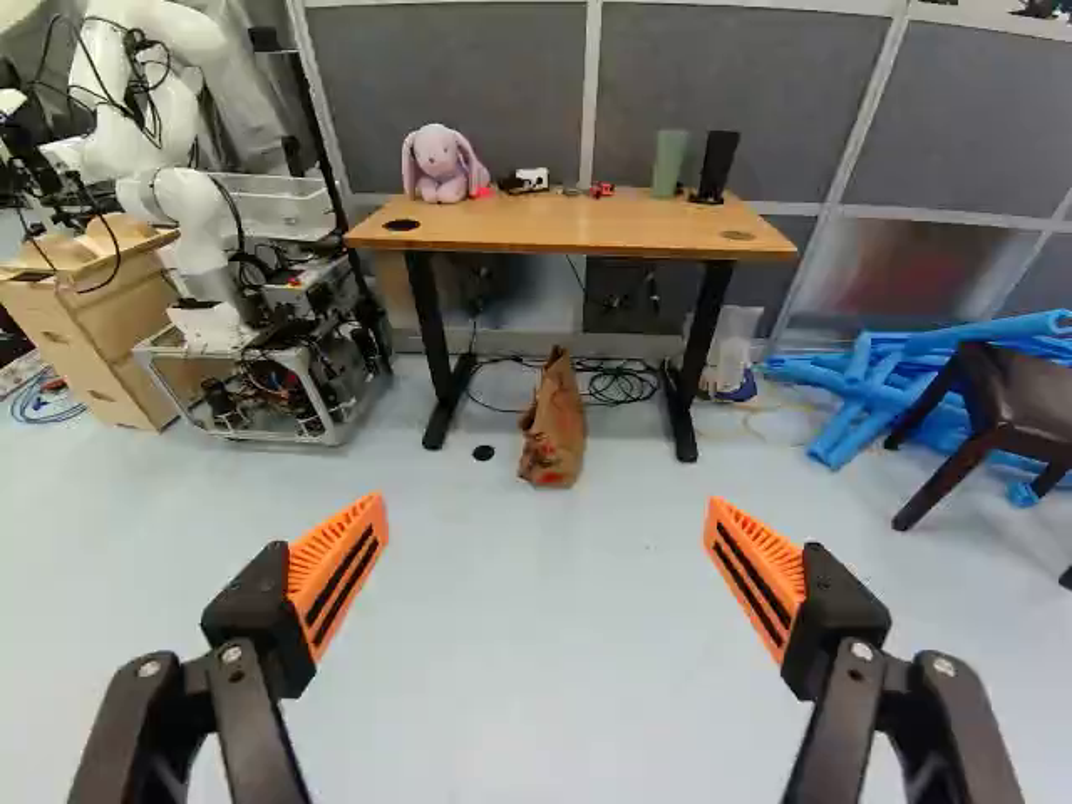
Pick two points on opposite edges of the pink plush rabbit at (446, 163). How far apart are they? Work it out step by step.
Real size ≈ 22.1 cm
Edge pixels: (402, 163), (481, 163)
Apparent size = 481 - 402 = 79 px
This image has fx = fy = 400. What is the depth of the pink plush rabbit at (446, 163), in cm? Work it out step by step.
Distance from the camera = focal length · real size / apparent size = 400 · 22.1 / 79 = 111.9 cm
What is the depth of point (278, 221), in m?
1.222
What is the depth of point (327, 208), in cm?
124.7
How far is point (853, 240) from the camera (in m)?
1.493
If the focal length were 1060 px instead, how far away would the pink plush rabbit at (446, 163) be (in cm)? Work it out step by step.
Distance from the camera = focal length · real size / apparent size = 1060 · 22.1 / 79 = 296.5 cm
